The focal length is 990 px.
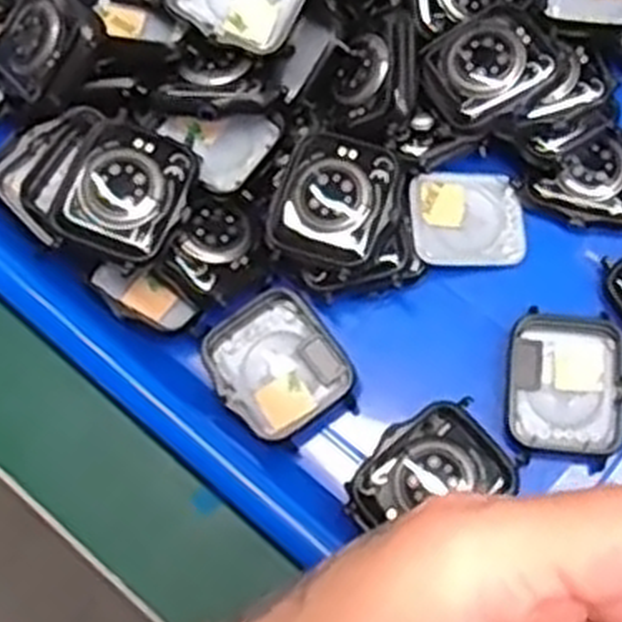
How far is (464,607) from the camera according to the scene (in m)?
0.179

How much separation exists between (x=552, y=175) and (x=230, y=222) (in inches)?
4.26

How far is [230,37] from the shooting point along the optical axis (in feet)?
1.065

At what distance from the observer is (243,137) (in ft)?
1.102

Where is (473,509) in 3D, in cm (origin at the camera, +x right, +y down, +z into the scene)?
(3.1, 3.7, 18.5)

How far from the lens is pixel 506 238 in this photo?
0.326 metres

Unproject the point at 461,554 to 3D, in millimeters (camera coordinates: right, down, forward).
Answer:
(27, 44, 180)

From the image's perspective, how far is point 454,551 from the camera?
0.181 m

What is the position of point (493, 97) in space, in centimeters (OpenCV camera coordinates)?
(5.7, -6.7, 30.2)

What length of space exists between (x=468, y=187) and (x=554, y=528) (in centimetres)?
17.2

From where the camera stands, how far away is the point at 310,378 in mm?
322

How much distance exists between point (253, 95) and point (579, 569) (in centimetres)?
19.6

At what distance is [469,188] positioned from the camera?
331 mm

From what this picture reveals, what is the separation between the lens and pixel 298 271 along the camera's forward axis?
0.317 meters

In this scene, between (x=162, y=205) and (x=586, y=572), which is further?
(x=162, y=205)

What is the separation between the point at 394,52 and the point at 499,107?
1.52 inches

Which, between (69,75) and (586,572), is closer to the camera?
(586,572)

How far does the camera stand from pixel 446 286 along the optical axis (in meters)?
0.332

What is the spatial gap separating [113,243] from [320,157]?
0.227 ft

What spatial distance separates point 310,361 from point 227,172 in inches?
2.72
